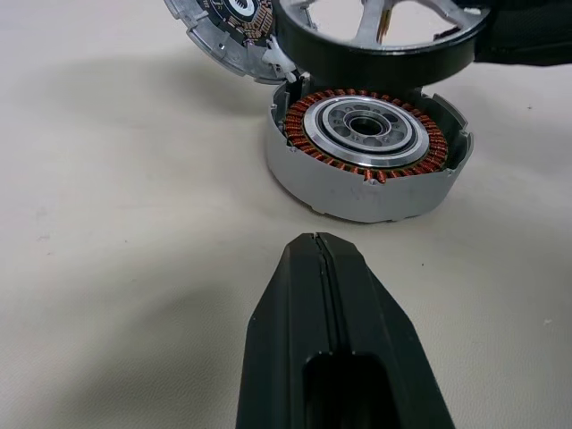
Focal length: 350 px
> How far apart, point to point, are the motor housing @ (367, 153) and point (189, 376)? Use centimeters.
roughly 11.0 cm
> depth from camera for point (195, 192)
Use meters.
Point (195, 192) sits about 0.155 m away.
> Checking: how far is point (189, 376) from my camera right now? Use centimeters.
Roughly 10.3 cm from the viewpoint.
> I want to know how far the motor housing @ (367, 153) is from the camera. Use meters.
Depth: 0.153 m.
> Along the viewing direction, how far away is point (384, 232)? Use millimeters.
Maybe 154 mm.
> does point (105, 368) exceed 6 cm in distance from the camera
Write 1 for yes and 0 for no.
1
